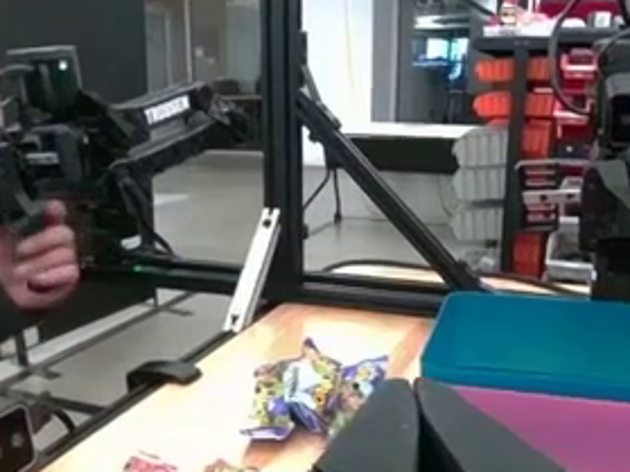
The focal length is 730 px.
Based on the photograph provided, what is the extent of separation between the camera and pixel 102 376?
9.352 ft

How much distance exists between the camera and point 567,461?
43.1 centimetres

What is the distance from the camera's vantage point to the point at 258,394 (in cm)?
55.7

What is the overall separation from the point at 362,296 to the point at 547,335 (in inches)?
9.59

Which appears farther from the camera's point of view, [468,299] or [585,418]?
[468,299]

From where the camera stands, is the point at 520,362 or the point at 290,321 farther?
the point at 290,321

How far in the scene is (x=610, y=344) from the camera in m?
0.598

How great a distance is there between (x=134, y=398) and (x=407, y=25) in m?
3.979

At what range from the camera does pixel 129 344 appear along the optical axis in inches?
125.22

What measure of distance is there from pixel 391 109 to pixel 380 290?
3.711m

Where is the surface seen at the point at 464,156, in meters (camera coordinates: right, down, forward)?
(0.512, -0.269, 2.539)

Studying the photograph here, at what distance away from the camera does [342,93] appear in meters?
4.327

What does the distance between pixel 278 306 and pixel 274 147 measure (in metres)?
0.173

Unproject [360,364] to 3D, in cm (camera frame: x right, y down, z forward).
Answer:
(3.7, 10.5, 59.9)

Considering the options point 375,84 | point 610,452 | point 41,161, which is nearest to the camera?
point 610,452

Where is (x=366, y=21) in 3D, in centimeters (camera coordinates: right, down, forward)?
(29.7, -120.5, 424.3)

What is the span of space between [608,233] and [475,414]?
20.26 inches

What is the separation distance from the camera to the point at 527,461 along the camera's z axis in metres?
0.076

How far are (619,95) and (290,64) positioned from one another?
1.193ft

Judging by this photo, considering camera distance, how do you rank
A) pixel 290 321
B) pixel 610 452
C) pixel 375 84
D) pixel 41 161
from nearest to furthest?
pixel 610 452, pixel 41 161, pixel 290 321, pixel 375 84

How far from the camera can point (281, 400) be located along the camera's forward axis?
0.531 metres

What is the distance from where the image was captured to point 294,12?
0.799 meters
